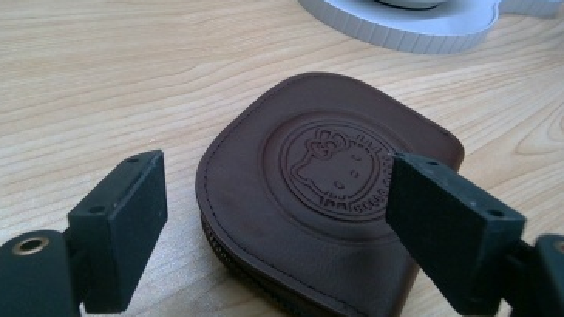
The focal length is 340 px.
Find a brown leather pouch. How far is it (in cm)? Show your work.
Position in the image: (294, 169)
Edge pixels: (208, 151), (388, 225)
Size in the image = sqrt((388 - 208)^2 + (225 - 151)^2) = 195 px
Real size: about 7.0 cm
Depth = focal length * real size / size in the image = 340 * 7.0 / 195 = 12.2 cm
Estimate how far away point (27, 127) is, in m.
0.162
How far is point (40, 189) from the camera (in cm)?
14.1
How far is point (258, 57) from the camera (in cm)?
22.0
